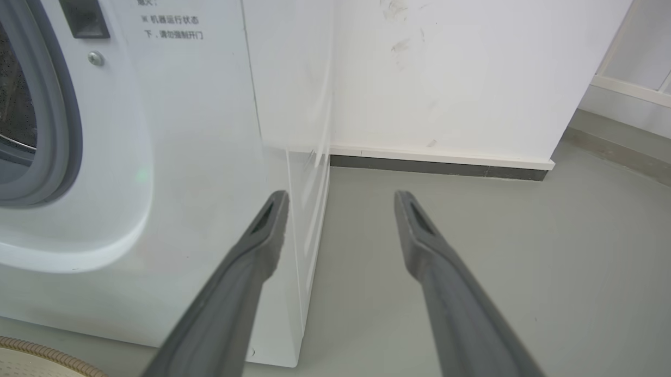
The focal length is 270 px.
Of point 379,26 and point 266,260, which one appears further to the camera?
point 379,26

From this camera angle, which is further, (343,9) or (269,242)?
(343,9)

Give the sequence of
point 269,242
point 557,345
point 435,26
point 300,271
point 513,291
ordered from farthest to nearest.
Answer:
point 435,26 > point 513,291 > point 557,345 > point 300,271 > point 269,242

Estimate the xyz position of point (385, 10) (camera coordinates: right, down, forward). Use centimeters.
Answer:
(11.9, -42.3, 62.5)

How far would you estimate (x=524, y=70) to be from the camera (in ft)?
2.178

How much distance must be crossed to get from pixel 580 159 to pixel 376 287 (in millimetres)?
970

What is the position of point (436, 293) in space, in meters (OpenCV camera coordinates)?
(0.028, 0.030, 0.076)

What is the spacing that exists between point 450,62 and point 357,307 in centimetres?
62.5

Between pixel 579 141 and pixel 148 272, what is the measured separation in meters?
1.447

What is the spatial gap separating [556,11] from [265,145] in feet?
2.573

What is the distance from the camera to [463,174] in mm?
864

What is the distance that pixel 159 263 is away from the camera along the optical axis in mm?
260

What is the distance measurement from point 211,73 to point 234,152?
4.9 centimetres

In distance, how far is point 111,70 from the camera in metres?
0.165

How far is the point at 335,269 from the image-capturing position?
0.596 meters

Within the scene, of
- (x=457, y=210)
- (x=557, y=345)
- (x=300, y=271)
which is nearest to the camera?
(x=300, y=271)

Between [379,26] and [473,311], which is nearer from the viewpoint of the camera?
[473,311]

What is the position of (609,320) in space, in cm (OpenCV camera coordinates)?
(53.9, 26.0, 50.1)

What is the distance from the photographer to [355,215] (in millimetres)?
727

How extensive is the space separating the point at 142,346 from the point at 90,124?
42.1cm

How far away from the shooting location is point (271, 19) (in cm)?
16.7

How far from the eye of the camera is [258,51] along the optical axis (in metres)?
0.150

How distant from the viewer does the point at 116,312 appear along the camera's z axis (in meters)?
0.351
